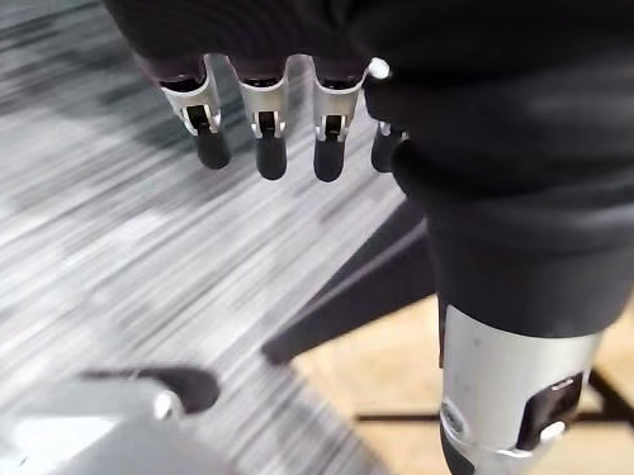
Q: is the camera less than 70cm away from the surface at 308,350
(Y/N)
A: Y
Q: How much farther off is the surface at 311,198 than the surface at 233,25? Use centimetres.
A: 70.2cm
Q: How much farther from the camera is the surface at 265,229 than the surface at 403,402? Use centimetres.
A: 28.1cm
